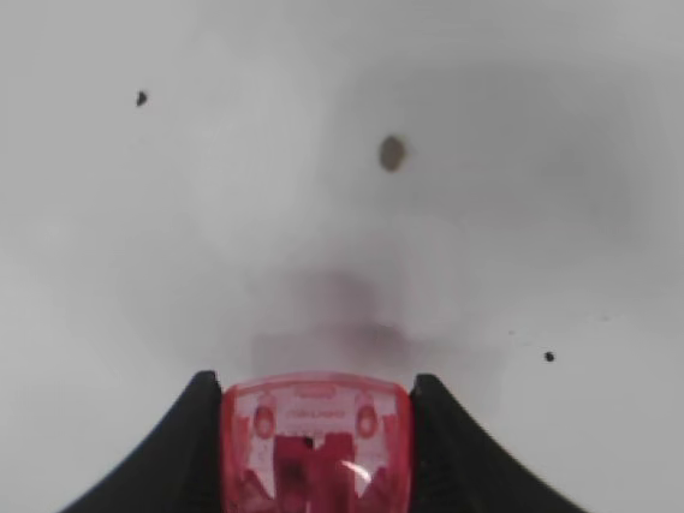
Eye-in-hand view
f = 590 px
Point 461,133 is 0 cm above the work surface.
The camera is 12 cm above the work surface.
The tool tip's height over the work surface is 2 cm.
